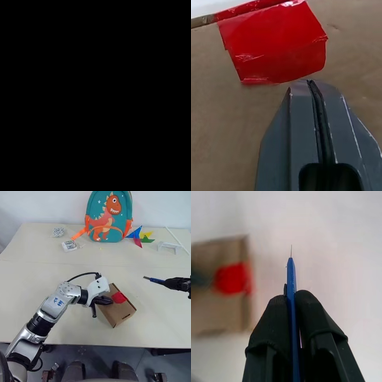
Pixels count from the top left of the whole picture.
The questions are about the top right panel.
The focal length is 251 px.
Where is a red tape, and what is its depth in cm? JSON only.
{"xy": [272, 43], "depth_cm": 11.2}
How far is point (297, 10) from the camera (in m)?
0.124
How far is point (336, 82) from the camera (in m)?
0.107
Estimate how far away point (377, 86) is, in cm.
10.7
